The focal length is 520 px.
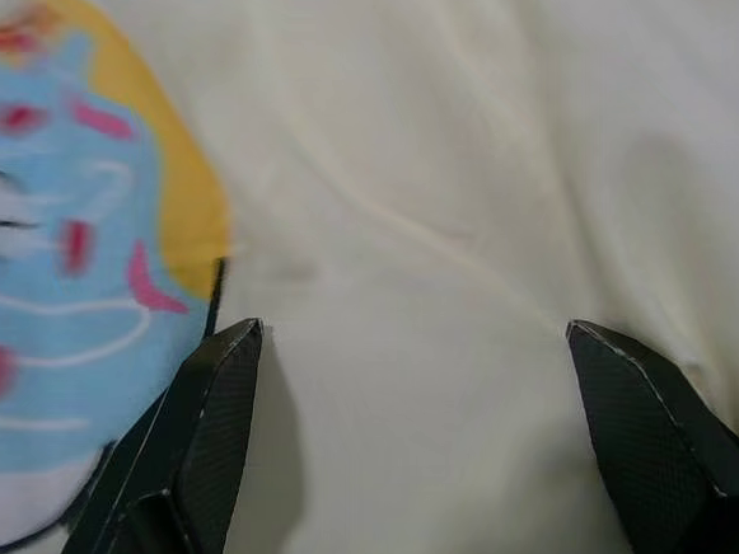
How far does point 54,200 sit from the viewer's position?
0.402 feet

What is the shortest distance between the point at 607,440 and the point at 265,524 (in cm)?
6.3

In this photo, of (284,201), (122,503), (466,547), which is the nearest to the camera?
(122,503)

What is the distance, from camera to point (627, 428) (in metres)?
0.082

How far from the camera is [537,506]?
3.76 inches

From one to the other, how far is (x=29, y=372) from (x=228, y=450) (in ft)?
0.152

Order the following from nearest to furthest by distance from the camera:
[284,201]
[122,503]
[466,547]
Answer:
[122,503], [466,547], [284,201]

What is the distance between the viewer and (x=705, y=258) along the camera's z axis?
3.84 inches

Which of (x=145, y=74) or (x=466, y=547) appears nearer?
(x=466, y=547)

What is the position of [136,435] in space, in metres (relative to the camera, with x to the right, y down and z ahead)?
(-0.032, 0.022, 0.072)

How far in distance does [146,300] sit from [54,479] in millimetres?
37

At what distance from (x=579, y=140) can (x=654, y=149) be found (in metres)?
0.016

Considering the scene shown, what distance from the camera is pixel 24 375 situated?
0.324 ft

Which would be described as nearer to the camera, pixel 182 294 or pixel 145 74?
pixel 182 294

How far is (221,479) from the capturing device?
79 millimetres

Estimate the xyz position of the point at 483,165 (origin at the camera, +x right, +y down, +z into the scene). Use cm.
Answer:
(2.8, -2.7, 12.7)

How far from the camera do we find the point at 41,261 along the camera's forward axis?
113 mm

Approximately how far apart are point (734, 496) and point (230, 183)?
0.116 m

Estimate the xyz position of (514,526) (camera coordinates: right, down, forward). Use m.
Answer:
(0.026, 0.045, 0.094)

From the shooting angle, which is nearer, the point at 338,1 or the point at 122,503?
the point at 122,503

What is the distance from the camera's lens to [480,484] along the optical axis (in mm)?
98

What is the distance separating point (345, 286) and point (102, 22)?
0.119m

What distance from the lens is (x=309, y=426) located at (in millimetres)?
104
